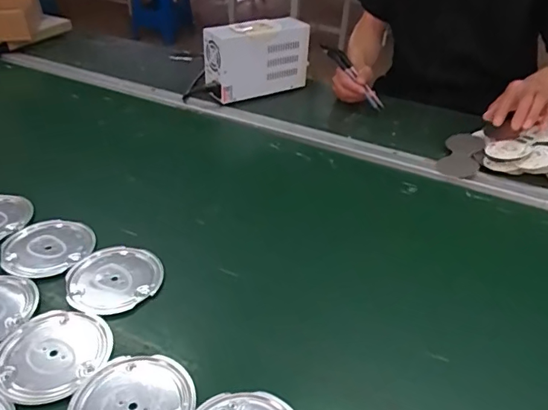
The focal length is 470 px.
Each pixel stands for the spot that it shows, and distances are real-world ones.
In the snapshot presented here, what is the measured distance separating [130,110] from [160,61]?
0.832 ft

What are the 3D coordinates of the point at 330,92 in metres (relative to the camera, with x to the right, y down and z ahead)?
(0.121, -0.241, 1.013)

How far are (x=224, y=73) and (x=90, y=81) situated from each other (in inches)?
12.73

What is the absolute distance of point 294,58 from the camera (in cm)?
94.6

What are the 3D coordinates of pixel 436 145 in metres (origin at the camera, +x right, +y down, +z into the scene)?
(0.278, -0.102, 0.813)

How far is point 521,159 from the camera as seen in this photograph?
0.723 meters

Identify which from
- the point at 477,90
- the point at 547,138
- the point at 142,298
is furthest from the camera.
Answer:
the point at 477,90

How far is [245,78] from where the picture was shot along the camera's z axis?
916mm

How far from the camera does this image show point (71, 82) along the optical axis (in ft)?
3.374

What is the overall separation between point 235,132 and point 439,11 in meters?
0.514

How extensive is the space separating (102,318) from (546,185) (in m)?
0.656

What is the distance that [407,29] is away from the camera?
105.4cm

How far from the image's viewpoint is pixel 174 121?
0.906m

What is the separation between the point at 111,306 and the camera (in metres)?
0.513

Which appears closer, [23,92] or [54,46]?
[23,92]

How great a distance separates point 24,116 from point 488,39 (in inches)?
38.37

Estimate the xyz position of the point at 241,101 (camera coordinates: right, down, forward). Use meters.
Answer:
(-0.066, -0.208, 0.949)

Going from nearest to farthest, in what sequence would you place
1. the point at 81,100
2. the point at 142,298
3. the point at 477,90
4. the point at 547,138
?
the point at 142,298, the point at 547,138, the point at 81,100, the point at 477,90

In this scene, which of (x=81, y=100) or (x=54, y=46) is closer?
(x=81, y=100)

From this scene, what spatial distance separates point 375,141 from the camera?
83.4cm

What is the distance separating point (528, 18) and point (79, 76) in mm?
958

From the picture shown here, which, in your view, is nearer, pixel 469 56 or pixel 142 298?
pixel 142 298

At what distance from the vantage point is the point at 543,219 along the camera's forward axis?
0.655m
